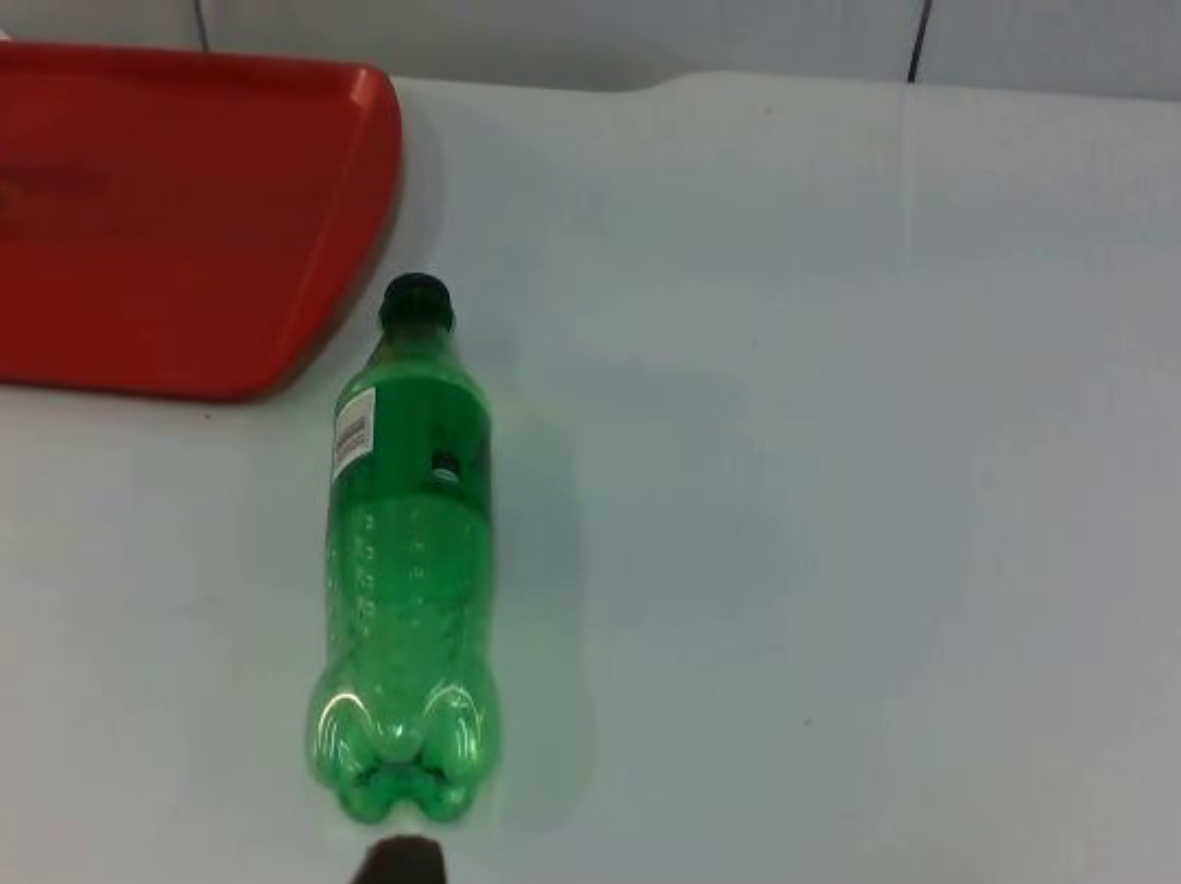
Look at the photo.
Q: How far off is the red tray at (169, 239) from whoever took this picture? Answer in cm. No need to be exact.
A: I'd say 64 centimeters.
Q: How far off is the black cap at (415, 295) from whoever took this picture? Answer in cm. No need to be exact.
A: I'd say 55 centimeters.
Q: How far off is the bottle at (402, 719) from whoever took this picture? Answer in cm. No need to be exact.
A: I'd say 41 centimeters.
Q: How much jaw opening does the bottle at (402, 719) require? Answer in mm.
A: 57 millimeters wide.
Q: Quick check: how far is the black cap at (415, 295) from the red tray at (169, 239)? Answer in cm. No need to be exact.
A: The distance is about 16 centimeters.
